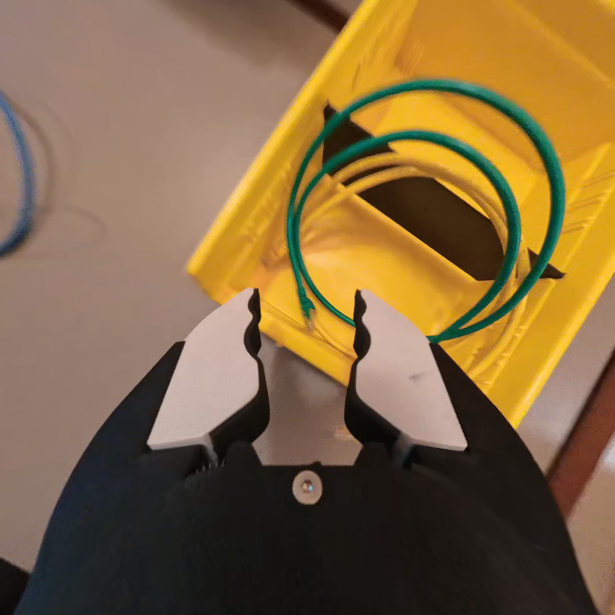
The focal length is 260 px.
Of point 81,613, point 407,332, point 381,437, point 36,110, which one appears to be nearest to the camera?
point 81,613

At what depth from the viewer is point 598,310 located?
26.6 centimetres

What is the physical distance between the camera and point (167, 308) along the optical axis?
243mm

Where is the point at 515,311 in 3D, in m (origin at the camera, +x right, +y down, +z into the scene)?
(0.135, 0.002, 0.168)

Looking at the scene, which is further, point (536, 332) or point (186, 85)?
point (186, 85)

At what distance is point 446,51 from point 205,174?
23.4 cm

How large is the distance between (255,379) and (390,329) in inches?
2.09

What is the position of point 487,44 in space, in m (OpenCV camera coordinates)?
(0.140, -0.205, 0.201)

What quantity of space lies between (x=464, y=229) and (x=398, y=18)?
0.535ft

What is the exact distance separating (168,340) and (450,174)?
259 mm

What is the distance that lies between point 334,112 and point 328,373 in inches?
7.09

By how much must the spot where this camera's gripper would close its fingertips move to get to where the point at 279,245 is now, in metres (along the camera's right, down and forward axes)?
(-0.024, -0.046, 0.081)

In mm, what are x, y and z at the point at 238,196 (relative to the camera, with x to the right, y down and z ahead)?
(-39, -62, 144)

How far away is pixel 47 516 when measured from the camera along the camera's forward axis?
0.238 meters

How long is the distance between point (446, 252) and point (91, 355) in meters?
0.344

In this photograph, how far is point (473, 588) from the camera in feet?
0.127

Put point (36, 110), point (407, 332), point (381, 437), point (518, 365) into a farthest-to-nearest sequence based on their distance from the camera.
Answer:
point (36, 110) → point (518, 365) → point (407, 332) → point (381, 437)

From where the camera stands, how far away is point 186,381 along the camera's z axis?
7.6 cm

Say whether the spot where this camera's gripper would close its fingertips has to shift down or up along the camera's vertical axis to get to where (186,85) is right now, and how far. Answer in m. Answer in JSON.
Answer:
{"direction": "up", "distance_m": 0.199}

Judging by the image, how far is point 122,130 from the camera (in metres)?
0.238

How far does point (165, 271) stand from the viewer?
0.243 metres

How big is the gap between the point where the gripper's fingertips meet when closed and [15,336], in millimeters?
284

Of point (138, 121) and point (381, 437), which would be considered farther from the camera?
point (138, 121)

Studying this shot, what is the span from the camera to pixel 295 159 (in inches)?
6.89

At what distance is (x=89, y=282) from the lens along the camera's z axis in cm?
23.9

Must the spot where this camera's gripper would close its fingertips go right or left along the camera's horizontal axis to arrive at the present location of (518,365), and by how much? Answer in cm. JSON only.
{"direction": "right", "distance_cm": 13.9}
